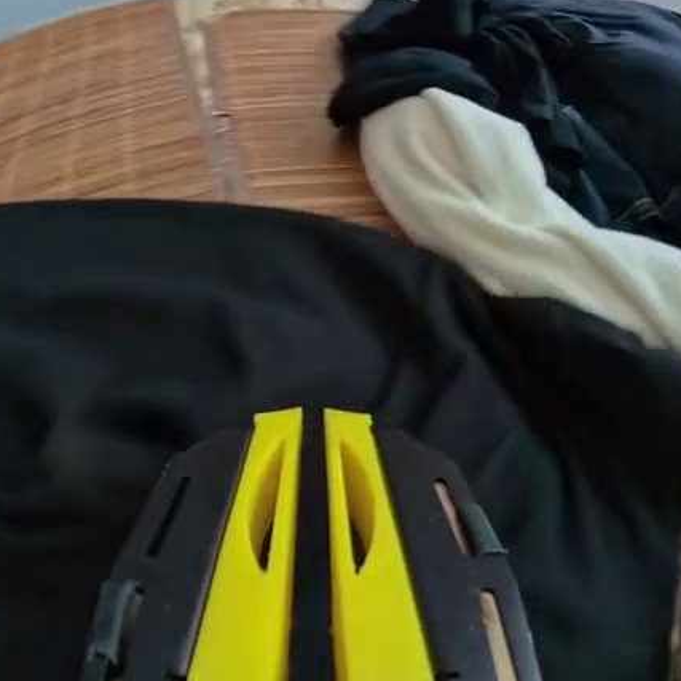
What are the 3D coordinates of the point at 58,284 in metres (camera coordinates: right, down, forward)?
(-0.175, -0.042, 0.249)

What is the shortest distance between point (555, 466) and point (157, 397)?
0.215 m

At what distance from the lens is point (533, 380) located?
247mm

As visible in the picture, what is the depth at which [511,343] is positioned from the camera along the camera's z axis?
10.10 inches

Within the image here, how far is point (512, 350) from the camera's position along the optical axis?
0.255 m

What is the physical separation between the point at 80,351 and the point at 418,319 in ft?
0.626

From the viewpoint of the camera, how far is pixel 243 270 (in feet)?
0.876

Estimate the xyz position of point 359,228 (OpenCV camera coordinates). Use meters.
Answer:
(0.013, -0.075, 0.300)

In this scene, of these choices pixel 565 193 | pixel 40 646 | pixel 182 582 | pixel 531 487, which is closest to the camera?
pixel 182 582

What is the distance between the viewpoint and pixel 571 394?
0.772ft

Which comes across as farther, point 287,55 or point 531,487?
point 287,55

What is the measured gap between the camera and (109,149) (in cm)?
36.4

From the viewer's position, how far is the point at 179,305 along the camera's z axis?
0.246 metres

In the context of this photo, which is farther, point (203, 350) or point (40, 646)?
point (203, 350)

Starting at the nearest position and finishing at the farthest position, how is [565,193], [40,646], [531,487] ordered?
[40,646], [531,487], [565,193]

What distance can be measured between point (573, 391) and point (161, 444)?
223mm

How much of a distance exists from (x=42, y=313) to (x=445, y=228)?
26.3 cm

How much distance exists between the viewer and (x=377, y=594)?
0.066 m

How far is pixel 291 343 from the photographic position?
237mm

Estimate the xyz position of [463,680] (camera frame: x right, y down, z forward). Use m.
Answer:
(0.019, 0.049, 0.051)

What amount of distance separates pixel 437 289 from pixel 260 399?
0.419 ft

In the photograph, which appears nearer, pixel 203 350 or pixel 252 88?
pixel 203 350
